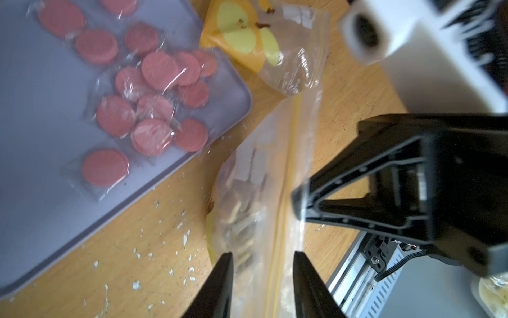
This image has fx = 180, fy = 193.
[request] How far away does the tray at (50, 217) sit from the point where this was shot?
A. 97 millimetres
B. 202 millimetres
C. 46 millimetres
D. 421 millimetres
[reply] B.
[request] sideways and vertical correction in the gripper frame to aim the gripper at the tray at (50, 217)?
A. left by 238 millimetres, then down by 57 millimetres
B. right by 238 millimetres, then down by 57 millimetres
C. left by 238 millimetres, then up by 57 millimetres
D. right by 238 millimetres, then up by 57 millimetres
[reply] A.
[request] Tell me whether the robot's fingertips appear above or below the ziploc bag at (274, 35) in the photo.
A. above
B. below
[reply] B.
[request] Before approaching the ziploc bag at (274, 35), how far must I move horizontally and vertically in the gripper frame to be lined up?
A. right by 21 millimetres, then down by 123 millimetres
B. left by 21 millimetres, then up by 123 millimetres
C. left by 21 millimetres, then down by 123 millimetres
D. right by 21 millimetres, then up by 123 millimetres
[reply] D.
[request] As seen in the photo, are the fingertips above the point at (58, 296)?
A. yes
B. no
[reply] A.
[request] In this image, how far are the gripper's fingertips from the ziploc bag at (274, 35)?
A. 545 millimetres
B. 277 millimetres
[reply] B.
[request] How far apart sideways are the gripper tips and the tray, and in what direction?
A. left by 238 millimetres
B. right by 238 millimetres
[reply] A.
